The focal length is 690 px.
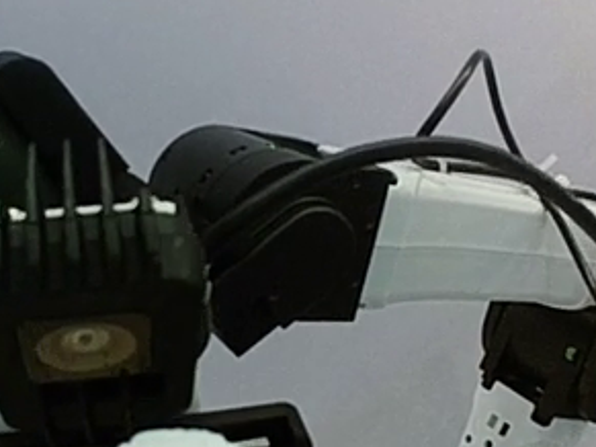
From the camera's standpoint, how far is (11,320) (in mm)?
91

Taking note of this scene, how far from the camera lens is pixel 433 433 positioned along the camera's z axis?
0.65m

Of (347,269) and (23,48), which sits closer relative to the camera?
(347,269)

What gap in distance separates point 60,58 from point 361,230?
1.380 feet

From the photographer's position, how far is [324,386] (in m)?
0.63

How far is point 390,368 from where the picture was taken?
24.96 inches

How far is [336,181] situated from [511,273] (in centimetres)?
11.8

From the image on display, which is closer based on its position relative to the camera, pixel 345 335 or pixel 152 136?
pixel 152 136

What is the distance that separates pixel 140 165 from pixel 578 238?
38.5cm

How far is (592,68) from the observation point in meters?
0.60

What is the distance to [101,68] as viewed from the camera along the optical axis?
22.64 inches

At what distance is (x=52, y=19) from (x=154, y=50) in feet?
0.32

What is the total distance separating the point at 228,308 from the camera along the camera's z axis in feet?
0.73

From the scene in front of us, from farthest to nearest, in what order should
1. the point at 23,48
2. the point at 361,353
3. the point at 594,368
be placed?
the point at 361,353
the point at 23,48
the point at 594,368

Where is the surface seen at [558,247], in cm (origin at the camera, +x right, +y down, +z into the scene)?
(12.8, 1.1, 32.5)

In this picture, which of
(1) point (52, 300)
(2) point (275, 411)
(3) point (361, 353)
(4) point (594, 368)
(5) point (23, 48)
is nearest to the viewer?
(1) point (52, 300)

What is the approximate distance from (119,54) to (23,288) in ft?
1.72

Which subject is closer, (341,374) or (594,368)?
(594,368)

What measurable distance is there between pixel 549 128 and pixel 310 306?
17.68 inches

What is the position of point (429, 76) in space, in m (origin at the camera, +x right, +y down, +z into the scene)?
(0.117, -0.127, 0.594)

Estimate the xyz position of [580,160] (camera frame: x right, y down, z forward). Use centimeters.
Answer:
(26.5, -5.9, 61.3)

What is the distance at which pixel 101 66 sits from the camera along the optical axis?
0.57 metres

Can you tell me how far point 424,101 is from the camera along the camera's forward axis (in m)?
0.60
